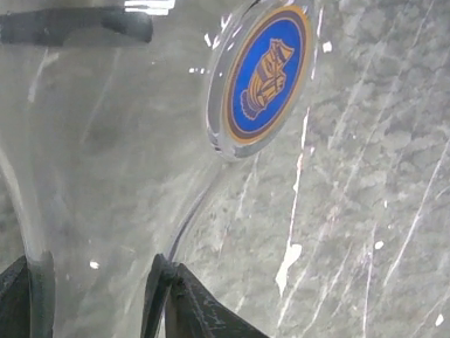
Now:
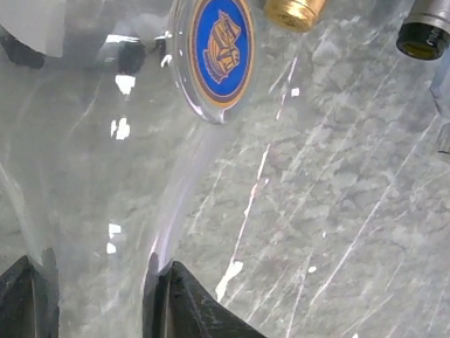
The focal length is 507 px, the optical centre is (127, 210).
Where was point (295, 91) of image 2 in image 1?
[327, 46]
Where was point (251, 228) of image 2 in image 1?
[304, 205]
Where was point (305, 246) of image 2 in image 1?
[367, 219]
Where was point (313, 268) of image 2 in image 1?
[380, 244]
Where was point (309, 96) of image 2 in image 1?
[343, 50]
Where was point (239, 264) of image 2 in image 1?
[297, 248]
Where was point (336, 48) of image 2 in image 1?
out of view
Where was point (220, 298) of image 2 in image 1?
[282, 289]
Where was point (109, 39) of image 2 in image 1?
moved
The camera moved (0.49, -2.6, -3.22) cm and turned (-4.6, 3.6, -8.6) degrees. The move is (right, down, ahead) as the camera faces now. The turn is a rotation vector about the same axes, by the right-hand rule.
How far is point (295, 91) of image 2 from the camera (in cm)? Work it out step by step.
Same point in image 1: (327, 46)
Lens distortion: small
Corrected for the turn = (327, 46) rotated by (4.6, -3.6, 8.6) degrees = (321, 34)
Shift in y = 34 - 91 = -57 px
Pixels from centre = 34 - 210 = -176 px
Depth = (focal length * move down - pixels from centre * move ahead) / shift = (507 * (-2.6) - (-176) * (-3.22)) / (-57) = (-1318.2 - 566.72) / (-57) = -1884.92 / (-57) = 33.1 cm
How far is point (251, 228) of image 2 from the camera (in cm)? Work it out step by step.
Same point in image 1: (304, 205)
Lens distortion: small
Corrected for the turn = (304, 205) rotated by (4.6, -3.6, 8.6) degrees = (271, 189)
Shift in y = 189 - 228 = -39 px
Pixels from centre = 189 - 210 = -21 px
Depth = (focal length * move down - pixels from centre * move ahead) / shift = (507 * (-2.6) - (-21) * (-3.22)) / (-39) = (-1318.2 - 67.62) / (-39) = -1385.82 / (-39) = 35.5 cm
